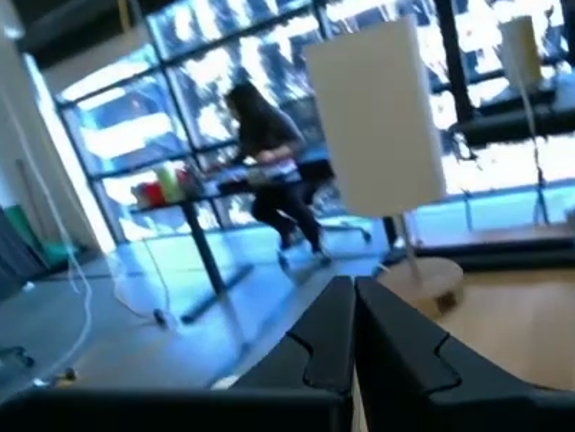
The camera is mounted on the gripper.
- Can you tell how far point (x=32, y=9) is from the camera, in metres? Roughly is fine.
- ~4.26 metres.
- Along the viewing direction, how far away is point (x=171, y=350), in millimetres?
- ~2676 millimetres.
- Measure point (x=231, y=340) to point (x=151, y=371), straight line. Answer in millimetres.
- ~454 millimetres.
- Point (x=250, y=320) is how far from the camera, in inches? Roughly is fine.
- ~108 inches.
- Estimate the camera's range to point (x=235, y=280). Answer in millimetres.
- ~3397 millimetres.
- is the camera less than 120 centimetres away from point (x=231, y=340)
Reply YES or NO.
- NO.
